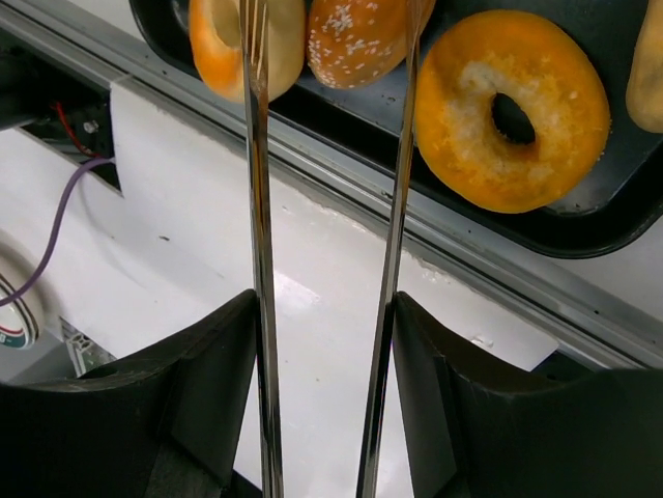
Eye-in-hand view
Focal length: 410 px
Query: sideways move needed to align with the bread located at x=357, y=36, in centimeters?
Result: right: 1.3 cm
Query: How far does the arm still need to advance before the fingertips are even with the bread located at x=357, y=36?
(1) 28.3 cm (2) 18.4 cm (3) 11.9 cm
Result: 3
